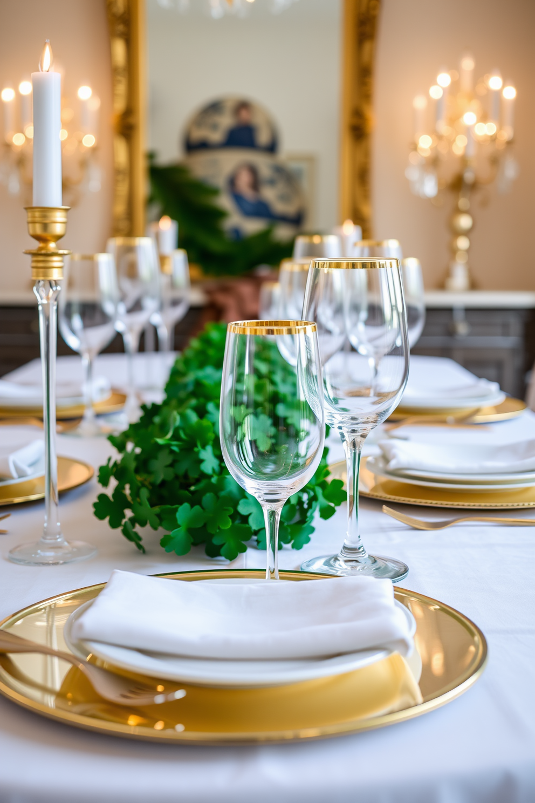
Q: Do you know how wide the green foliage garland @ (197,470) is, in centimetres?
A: 18.1 centimetres
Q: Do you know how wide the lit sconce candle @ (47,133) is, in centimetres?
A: 2.0 centimetres
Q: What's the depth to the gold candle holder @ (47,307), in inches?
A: 43.2 inches
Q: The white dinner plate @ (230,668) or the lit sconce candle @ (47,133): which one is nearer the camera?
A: the white dinner plate
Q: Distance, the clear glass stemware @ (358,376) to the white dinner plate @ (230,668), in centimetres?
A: 29.2 centimetres
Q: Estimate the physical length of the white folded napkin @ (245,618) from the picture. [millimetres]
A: 214 millimetres
